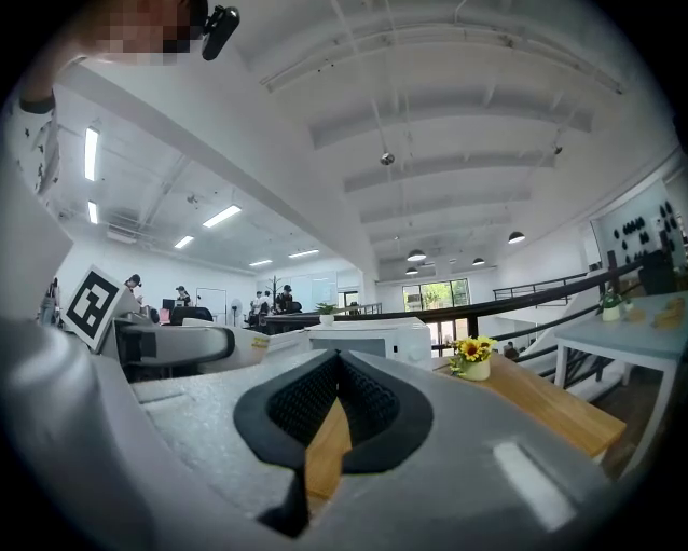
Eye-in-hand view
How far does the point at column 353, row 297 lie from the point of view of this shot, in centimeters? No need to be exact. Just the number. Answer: 549
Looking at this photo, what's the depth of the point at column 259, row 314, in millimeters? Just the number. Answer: 5353
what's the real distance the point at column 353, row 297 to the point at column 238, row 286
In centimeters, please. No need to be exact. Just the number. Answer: 445
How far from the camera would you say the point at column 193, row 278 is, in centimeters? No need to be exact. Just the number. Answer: 431
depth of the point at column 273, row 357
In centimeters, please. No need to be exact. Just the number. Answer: 43
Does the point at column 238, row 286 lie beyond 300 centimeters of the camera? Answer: Yes.
